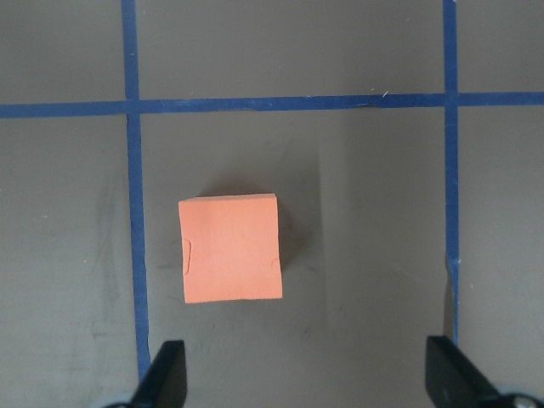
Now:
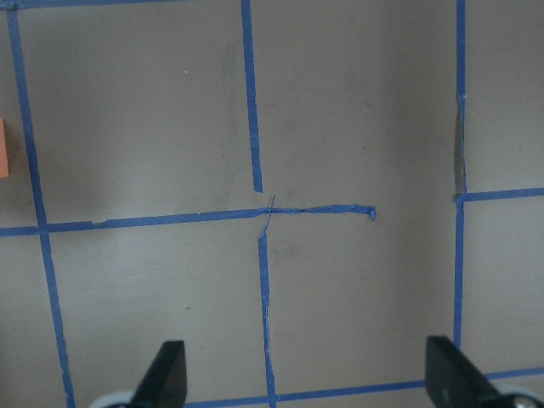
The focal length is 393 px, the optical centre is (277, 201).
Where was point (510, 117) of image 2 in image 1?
[527, 293]
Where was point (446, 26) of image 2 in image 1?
[430, 162]
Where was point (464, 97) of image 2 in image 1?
[457, 262]
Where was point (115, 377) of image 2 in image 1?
out of view
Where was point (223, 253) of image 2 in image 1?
out of view
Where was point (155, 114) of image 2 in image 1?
out of view
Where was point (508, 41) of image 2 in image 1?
[523, 184]
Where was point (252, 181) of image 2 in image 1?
[136, 374]
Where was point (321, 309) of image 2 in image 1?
out of view
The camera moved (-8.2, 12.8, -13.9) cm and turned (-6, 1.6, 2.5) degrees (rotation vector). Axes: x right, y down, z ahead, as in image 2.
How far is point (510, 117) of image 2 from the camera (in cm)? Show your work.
Match in image 1: (527, 293)
Lens distortion: small
Without the rotation = (527, 293) rotated by (6, -1.6, -2.5) degrees = (511, 239)
Parallax in y = 239 - 117 = 122 px
Pixels from centre = 239 - 201 = 38 px
Depth = (focal length * move down - pixels from centre * move ahead) / parallax = (393 * 12.8 - 38 * (-13.9)) / 122 = (5030.4 - (-528.2)) / 122 = 5558.6 / 122 = 45.6 cm
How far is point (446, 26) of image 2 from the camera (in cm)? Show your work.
Match in image 1: (430, 162)
Lens distortion: small
Without the rotation = (430, 162) rotated by (6, -1.6, -2.5) degrees = (417, 114)
Parallax in y = 114 - 26 = 88 px
Pixels from centre = 114 - 201 = -87 px
Depth = (focal length * move down - pixels from centre * move ahead) / parallax = (393 * 12.8 - (-87) * (-13.9)) / 88 = (5030.4 - 1209.3) / 88 = 3821.1 / 88 = 43.4 cm
